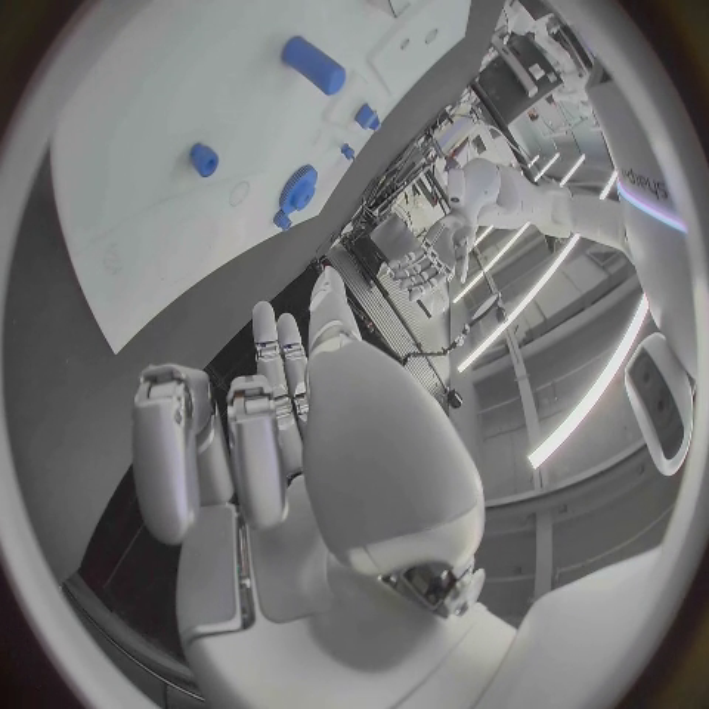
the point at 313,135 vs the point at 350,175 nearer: point at 313,135
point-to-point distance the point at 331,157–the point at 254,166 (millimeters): 148
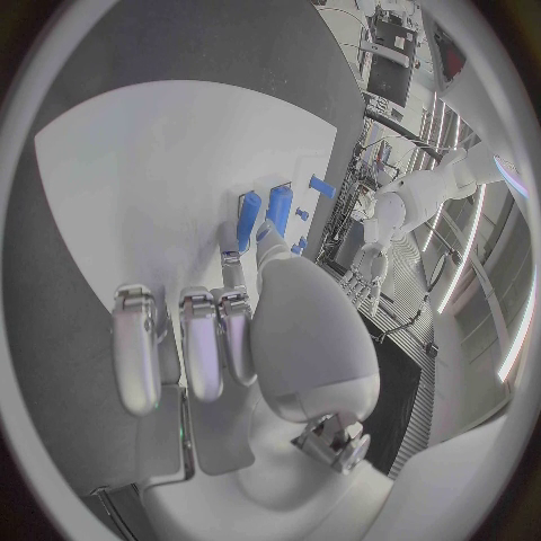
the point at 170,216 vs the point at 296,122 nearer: point at 170,216
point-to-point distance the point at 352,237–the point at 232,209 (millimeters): 1110
